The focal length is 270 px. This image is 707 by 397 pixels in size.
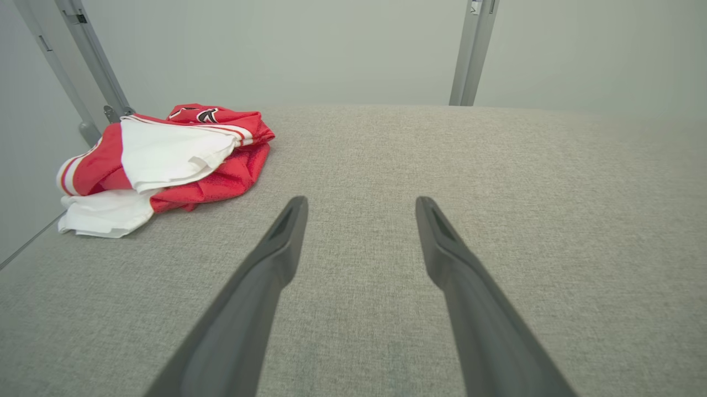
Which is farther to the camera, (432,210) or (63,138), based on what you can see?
(63,138)

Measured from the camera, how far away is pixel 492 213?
0.739 ft

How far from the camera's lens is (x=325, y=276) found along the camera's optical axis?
189 mm

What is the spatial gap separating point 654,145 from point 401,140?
0.311 m

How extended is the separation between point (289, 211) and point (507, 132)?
1.092 ft

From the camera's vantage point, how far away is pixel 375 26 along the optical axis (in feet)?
2.082

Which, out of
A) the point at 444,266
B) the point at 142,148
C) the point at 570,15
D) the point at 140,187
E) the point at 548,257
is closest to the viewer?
the point at 444,266

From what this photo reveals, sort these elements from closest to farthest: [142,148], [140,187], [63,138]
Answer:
[140,187] < [142,148] < [63,138]

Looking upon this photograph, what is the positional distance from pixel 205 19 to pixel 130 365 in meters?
0.764

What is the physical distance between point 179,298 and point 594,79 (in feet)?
3.125

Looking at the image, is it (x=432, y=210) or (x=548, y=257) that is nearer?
(x=432, y=210)

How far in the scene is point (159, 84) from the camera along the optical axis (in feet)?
2.513

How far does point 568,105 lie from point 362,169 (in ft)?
2.450

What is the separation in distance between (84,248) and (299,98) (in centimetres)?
62.8

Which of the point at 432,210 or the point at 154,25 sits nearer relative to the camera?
the point at 432,210

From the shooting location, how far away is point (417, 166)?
0.278m

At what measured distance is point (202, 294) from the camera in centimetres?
18.3

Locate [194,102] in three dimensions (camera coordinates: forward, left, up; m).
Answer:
(0.788, 0.473, 0.262)

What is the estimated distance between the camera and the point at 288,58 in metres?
0.696

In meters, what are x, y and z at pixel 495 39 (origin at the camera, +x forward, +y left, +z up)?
(0.639, -0.342, 0.364)

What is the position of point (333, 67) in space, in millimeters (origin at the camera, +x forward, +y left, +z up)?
(701, 53, 321)

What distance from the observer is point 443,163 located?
11.10 inches

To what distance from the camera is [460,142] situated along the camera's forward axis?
1.033 feet
